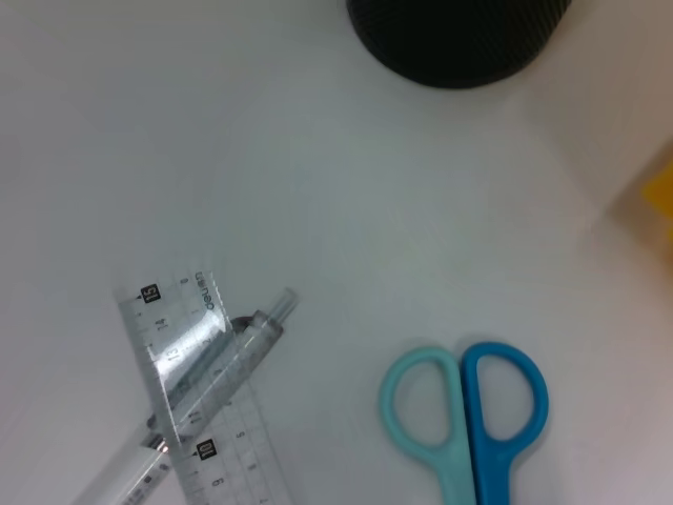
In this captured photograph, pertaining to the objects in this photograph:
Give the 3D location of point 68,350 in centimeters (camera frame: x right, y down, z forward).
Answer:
(-8.7, 3.1, 20.3)

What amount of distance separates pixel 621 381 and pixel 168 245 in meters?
0.15

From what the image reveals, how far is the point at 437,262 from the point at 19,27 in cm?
17.2

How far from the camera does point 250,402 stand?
0.654ft

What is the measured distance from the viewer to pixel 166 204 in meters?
0.22

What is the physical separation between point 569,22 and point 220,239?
0.15 meters

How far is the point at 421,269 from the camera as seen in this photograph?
0.704 feet

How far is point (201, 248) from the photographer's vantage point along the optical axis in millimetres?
213

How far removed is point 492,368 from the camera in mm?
208

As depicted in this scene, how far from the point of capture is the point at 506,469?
7.73 inches

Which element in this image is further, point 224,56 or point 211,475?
point 224,56

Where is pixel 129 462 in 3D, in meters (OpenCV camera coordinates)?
(-0.064, 0.063, 0.193)

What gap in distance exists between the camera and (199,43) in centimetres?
23.2

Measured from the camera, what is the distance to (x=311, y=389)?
0.20 m

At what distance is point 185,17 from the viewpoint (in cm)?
23.5

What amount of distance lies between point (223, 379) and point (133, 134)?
91mm

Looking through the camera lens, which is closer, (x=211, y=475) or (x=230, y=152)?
(x=211, y=475)

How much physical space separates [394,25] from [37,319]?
5.90 inches

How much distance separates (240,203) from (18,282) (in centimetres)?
7.5

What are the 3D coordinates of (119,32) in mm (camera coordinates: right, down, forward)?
(-81, -80, 232)
